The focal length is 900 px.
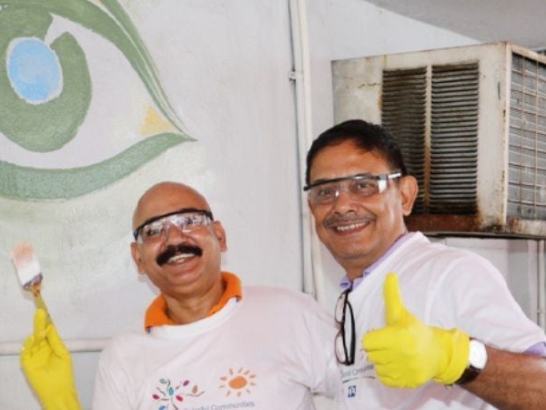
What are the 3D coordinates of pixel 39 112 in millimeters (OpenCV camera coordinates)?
(-559, -221, 2157)

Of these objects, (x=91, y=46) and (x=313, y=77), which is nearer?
(x=91, y=46)

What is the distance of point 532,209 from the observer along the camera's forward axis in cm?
296

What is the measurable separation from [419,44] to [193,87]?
1355 mm

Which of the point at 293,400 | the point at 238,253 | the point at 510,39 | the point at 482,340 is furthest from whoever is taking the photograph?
the point at 510,39

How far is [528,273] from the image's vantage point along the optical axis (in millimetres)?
4093

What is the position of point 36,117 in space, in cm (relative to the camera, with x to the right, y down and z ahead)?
(-56, -21, 215)

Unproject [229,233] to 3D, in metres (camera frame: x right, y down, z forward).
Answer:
(-0.12, 0.08, 2.56)

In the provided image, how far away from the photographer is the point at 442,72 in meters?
2.80

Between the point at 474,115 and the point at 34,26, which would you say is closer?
the point at 34,26

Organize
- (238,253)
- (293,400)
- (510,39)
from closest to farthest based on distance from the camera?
(293,400) < (238,253) < (510,39)

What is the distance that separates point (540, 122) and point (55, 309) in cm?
171

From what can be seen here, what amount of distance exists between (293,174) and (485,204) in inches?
23.3

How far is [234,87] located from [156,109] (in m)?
0.32

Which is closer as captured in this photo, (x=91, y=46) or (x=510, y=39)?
(x=91, y=46)

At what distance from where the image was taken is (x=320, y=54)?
2939 millimetres

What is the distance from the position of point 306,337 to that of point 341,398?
242 mm

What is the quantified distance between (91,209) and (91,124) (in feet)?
0.69

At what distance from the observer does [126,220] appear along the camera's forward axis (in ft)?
7.53

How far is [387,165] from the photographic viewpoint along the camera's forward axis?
1.80m

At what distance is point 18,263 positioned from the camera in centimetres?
198

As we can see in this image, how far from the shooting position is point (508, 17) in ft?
12.0

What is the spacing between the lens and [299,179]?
2.77 m
